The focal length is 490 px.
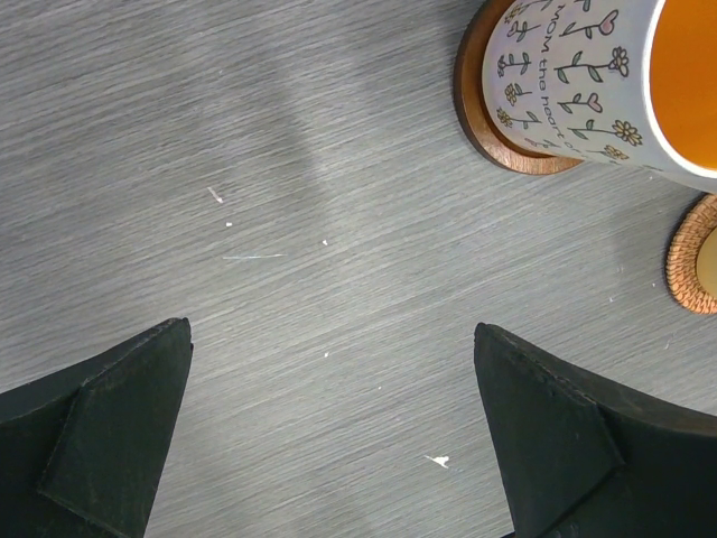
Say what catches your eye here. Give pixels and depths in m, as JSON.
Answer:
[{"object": "bare grey wood-grain counter", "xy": [201, 167], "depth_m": 0.256}]

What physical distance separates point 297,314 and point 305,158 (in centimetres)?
9.3

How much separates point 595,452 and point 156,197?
23.9 centimetres

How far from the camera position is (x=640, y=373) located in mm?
375

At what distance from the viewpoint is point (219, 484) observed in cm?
31.9

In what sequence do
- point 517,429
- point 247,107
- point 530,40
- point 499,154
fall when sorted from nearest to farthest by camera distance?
point 517,429 < point 530,40 < point 247,107 < point 499,154

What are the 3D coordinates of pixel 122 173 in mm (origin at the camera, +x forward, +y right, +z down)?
(248, -124, -50)

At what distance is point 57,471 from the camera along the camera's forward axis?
7.7 cm

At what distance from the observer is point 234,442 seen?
312mm

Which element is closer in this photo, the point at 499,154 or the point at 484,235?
the point at 499,154

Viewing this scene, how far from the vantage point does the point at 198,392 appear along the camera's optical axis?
0.296 metres

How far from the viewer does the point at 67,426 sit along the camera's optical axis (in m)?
0.080

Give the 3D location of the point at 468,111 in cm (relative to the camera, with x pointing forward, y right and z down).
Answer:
(27.0, 6.1, -8.7)

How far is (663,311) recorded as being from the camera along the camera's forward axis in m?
0.361

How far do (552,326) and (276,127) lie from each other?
230 millimetres

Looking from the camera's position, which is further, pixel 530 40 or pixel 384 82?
pixel 384 82

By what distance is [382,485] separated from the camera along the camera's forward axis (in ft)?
1.154

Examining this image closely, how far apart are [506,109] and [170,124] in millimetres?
172
